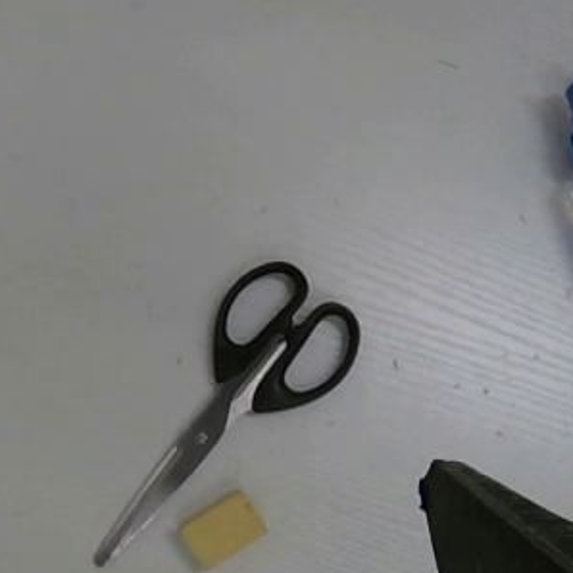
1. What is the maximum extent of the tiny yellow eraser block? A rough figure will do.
3 centimeters
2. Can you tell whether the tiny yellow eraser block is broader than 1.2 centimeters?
Yes
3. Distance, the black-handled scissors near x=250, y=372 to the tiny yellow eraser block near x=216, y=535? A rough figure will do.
7 centimeters
